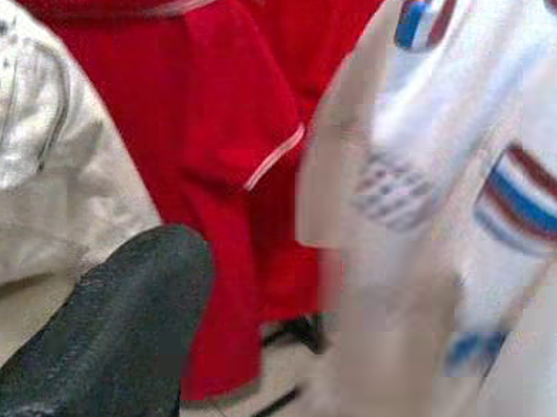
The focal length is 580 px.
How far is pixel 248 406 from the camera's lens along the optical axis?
3.390ft

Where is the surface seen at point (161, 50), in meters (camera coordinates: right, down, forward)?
(-0.119, -0.164, 0.621)

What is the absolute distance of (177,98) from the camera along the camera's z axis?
2.092ft

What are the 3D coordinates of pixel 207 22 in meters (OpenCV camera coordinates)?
(-0.070, -0.189, 0.600)

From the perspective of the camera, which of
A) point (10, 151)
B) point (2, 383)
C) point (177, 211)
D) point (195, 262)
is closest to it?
point (2, 383)

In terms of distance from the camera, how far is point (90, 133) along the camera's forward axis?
0.552 metres

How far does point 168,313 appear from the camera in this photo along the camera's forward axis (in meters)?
0.082

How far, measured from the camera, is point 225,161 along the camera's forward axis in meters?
0.661

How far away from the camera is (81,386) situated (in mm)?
63

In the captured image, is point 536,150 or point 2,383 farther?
point 536,150

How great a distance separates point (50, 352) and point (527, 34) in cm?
23.6

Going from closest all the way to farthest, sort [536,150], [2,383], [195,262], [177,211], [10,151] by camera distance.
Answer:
1. [2,383]
2. [195,262]
3. [536,150]
4. [10,151]
5. [177,211]

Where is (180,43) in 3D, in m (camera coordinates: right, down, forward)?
(-0.099, -0.170, 0.613)

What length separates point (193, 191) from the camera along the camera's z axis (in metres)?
0.688

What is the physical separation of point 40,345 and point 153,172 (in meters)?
0.628

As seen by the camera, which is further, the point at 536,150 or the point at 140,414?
the point at 536,150

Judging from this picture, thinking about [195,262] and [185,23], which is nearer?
[195,262]

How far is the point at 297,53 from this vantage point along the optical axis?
0.737m

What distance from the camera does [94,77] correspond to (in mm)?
648

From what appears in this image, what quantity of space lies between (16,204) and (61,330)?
551mm

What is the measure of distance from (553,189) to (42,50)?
441 mm

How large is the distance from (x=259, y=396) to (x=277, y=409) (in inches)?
1.74

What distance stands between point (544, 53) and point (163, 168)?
1.659 feet
